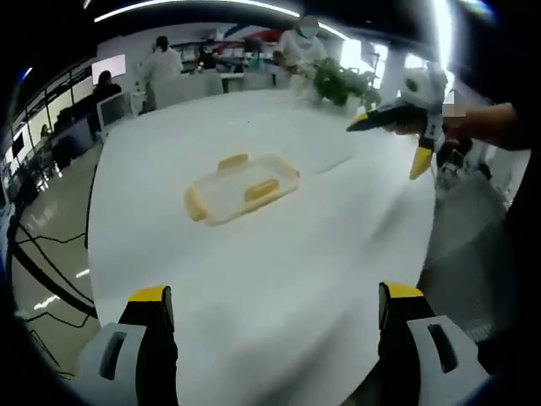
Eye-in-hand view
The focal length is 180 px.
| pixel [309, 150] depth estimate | 42.8 cm |
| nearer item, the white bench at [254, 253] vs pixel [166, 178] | the white bench at [254, 253] |
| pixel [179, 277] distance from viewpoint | 17.8 cm |
